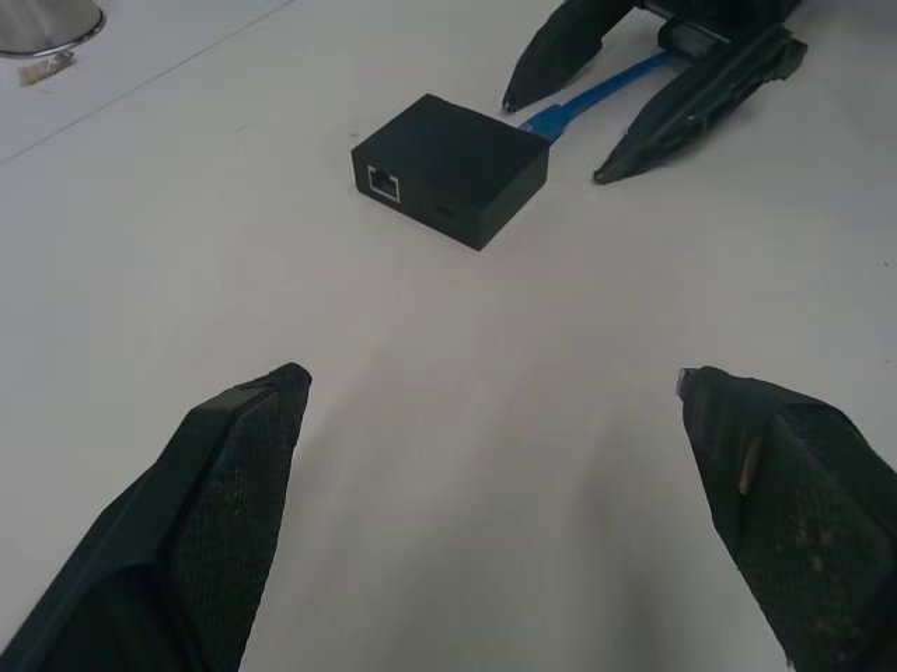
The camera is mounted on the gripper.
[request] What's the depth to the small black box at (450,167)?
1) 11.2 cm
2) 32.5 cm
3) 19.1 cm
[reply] 3
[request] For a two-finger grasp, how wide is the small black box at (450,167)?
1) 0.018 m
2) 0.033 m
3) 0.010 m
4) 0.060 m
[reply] 4
